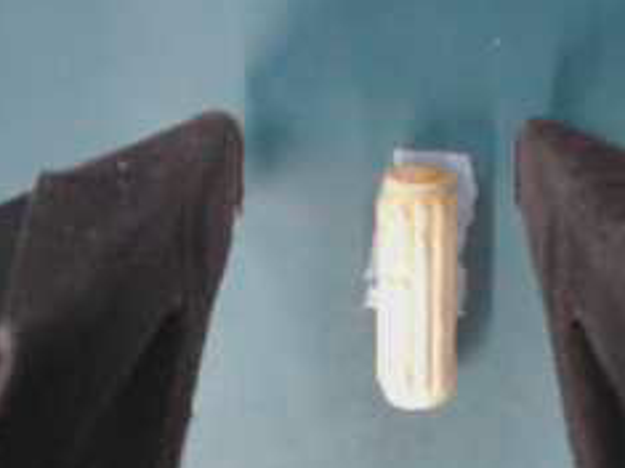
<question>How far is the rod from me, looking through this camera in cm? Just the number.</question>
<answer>17.9</answer>
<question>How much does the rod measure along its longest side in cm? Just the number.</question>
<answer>2.6</answer>
